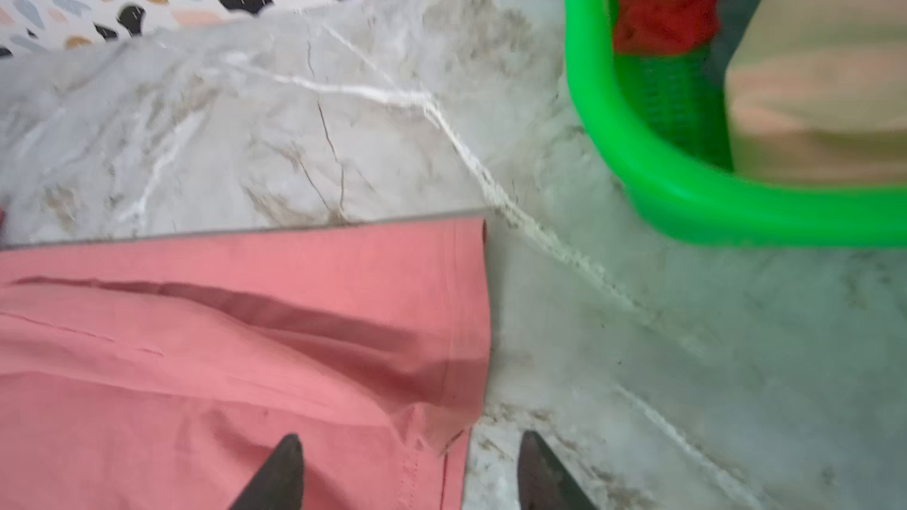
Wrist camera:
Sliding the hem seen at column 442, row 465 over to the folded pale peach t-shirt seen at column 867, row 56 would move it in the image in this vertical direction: up.
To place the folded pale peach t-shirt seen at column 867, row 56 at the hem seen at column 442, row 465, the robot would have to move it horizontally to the left in the image.
